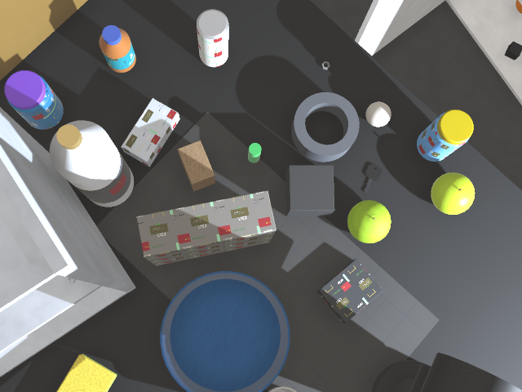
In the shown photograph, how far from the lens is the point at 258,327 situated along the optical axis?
1.15 meters

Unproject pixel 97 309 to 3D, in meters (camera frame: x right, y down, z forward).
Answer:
(-0.275, 0.190, 1.135)

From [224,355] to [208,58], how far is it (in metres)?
0.52

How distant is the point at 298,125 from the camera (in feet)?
3.86

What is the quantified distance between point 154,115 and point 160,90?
73 mm

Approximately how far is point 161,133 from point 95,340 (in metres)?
0.37

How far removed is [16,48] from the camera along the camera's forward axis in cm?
117.6

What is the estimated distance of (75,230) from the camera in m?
0.87

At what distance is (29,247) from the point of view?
66.1 cm

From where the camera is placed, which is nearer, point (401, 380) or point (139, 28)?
point (401, 380)

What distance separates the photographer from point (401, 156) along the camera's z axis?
1225mm

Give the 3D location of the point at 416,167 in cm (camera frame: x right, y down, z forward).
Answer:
(28.2, -5.2, 122.3)

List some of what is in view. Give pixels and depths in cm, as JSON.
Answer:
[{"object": "box", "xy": [310, 190], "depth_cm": 113.2}]

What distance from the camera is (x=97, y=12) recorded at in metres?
1.24

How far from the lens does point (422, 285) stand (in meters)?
1.19

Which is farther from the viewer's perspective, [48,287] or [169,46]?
[169,46]

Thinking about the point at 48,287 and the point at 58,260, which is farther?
the point at 48,287

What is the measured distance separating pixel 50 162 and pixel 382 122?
1.880 feet
